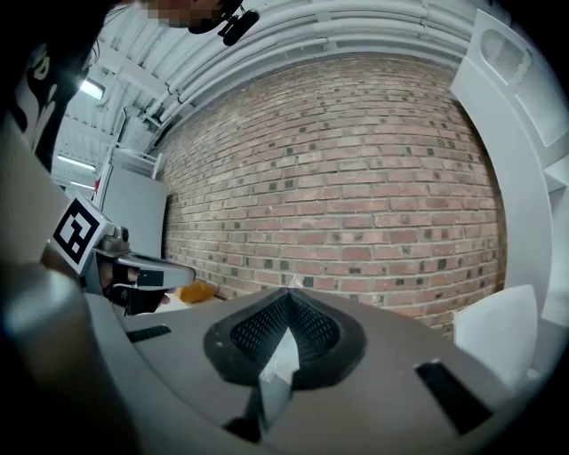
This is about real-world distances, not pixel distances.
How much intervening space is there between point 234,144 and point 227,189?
315 millimetres

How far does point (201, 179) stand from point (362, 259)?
104.9 centimetres

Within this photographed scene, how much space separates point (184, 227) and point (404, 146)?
4.469ft

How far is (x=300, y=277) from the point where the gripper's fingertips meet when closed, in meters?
0.440

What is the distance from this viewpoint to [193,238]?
2.546 feet

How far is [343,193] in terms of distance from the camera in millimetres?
493

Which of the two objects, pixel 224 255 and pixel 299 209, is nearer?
pixel 299 209

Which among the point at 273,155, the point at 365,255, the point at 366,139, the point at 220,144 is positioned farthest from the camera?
the point at 220,144

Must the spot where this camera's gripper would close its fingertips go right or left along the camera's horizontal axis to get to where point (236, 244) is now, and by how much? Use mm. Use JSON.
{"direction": "left", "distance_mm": 255}

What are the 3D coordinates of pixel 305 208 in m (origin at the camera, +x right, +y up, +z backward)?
(0.069, 0.062, -0.540)

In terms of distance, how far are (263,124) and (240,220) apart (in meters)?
0.583

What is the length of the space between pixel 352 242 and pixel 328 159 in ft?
1.164

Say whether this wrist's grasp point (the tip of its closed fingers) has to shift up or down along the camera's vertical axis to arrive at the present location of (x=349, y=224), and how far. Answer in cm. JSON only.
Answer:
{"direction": "up", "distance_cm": 5.0}

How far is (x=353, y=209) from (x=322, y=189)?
0.145 m

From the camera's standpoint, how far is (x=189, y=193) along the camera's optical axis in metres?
0.856

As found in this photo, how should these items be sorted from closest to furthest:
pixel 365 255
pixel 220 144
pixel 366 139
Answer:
pixel 365 255 → pixel 366 139 → pixel 220 144

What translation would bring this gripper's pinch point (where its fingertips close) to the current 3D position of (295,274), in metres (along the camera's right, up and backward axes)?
(0.036, -0.151, -0.415)

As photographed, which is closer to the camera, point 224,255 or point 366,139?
point 366,139

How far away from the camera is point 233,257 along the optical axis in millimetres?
638

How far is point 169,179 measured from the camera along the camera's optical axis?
105.5cm

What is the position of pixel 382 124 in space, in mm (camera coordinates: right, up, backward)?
(432, 454, -456)

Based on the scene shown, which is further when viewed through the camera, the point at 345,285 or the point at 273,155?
the point at 273,155

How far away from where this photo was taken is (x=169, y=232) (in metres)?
0.918

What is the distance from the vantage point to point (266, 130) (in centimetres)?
67.2

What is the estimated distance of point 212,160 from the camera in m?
0.808

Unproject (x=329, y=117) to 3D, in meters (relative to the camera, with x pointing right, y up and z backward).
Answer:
(0.203, 0.527, -0.550)

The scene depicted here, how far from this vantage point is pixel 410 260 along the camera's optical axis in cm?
37.8
